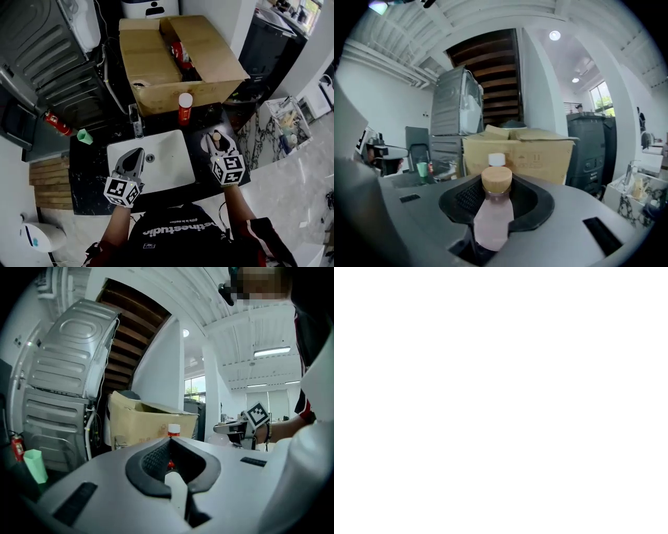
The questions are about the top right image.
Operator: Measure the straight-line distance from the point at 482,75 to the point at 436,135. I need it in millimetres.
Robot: 1409 mm.
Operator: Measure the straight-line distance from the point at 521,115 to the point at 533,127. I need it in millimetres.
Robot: 1118 mm.
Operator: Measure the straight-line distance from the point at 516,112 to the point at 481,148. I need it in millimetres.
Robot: 1943 mm.
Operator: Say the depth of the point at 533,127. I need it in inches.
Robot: 45.4 in.
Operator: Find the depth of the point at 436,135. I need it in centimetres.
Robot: 75.9 cm.
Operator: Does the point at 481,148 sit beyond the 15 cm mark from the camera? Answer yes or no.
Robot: Yes.
